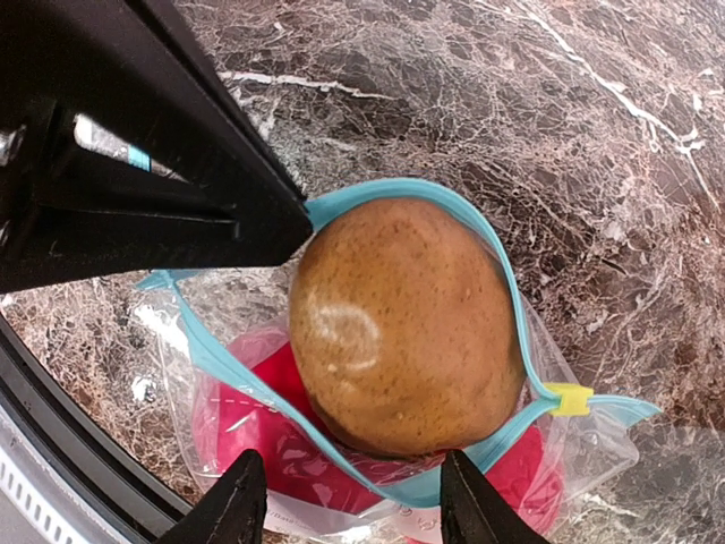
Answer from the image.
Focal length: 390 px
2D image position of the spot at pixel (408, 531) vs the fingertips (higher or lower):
lower
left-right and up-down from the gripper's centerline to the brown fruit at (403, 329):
1.0 centimeters right, 4.5 centimeters up
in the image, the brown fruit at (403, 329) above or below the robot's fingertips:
above
